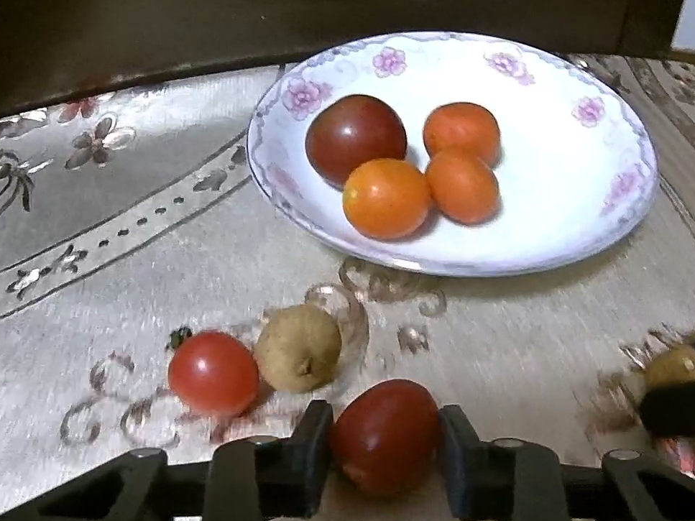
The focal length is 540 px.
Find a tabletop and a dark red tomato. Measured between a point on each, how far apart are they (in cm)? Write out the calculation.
Tabletop: pixel (21, 368), depth ≈ 17.8 cm
Dark red tomato: pixel (384, 434), depth ≈ 13.4 cm
Gap in the image plane ≈ 14.6 cm
Depth gap = 17.8 − 13.4 = 4.4 cm
Distance = √(gap in the image plane² + depth gap²) = √(14.6² + 4.4²) = 15.2 cm
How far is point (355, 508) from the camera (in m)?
0.155
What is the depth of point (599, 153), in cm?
23.9
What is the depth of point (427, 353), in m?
0.191
